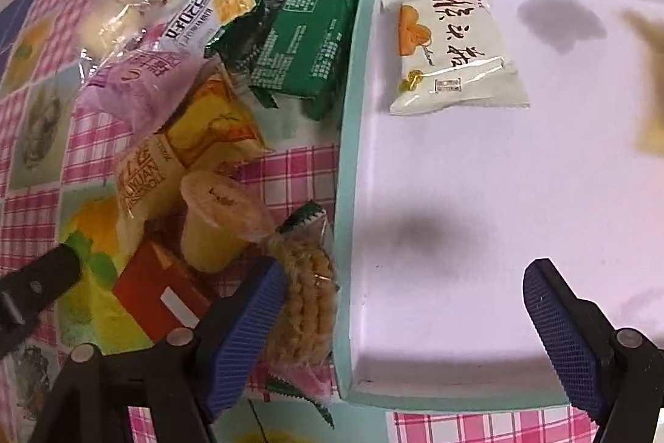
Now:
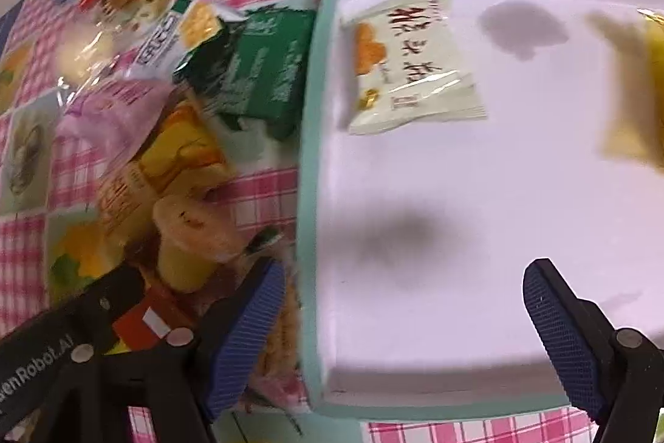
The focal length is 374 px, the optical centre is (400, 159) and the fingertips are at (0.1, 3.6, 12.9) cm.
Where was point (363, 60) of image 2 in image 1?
[406, 41]
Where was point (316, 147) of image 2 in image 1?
[356, 127]
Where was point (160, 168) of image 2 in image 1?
[189, 141]
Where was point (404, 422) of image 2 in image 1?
[432, 413]
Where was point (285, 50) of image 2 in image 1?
[325, 28]
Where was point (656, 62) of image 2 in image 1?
out of view
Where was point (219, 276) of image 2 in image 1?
[246, 258]
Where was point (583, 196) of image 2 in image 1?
[617, 190]
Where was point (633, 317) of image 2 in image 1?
[655, 315]
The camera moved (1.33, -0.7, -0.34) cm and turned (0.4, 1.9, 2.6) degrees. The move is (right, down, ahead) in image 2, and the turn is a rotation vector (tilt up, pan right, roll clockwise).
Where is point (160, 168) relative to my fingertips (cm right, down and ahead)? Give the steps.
Match in image 1: (189, 141)
Lens distortion: too large to triangulate
Depth: about 15.6 cm
Right of the camera: about -11.8 cm
Down from the camera: about 0.4 cm
From the fingertips = (right, down, depth) - fingertips = (-11.8, 0.4, 15.6) - (0.1, 3.6, 12.9) = (-11.9, -3.2, 2.7) cm
Between the fingers? no
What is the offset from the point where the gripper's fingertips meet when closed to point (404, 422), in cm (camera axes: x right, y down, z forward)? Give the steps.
Match in image 1: (432, 413)
Lens distortion: too large to triangulate
Depth: about 12.1 cm
Right of the camera: about 0.1 cm
Down from the camera: about 10.4 cm
From the fingertips = (right, down, depth) - fingertips = (0.1, 10.4, 12.1) - (0.1, 3.6, 12.9) = (0.0, 6.8, -0.8) cm
Between the fingers? no
